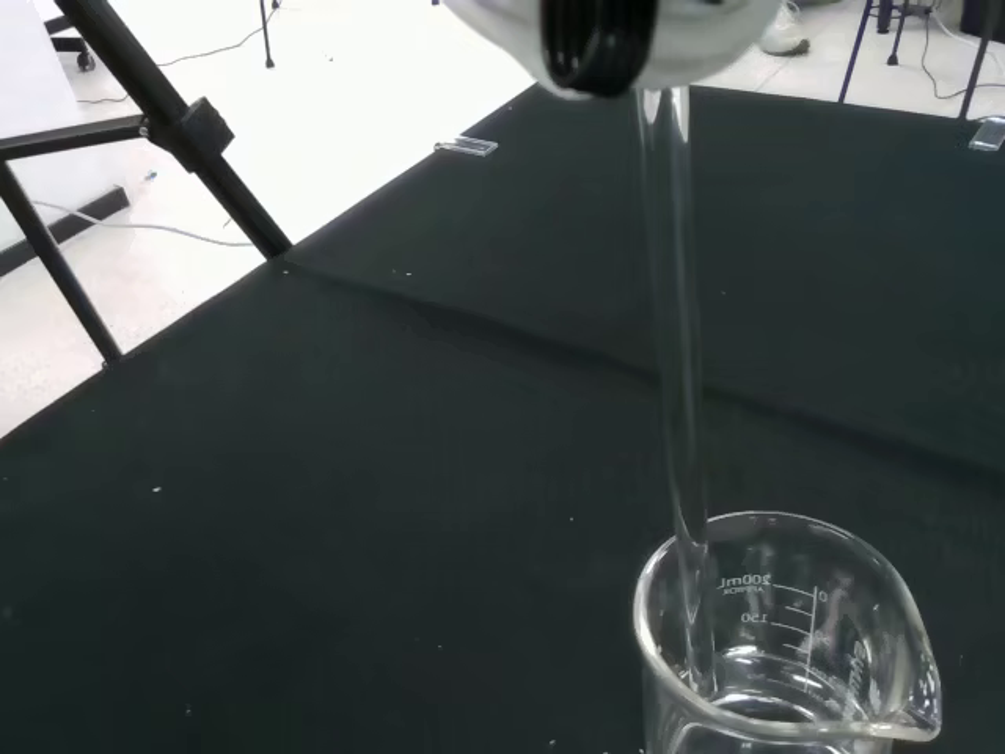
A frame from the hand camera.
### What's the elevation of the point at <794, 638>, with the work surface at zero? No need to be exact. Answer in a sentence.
It's 54 mm up.

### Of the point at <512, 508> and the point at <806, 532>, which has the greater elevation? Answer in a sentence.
It's the point at <806, 532>.

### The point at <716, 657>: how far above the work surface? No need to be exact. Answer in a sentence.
It's 42 mm up.

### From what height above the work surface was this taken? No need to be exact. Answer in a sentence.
It's 296 mm up.

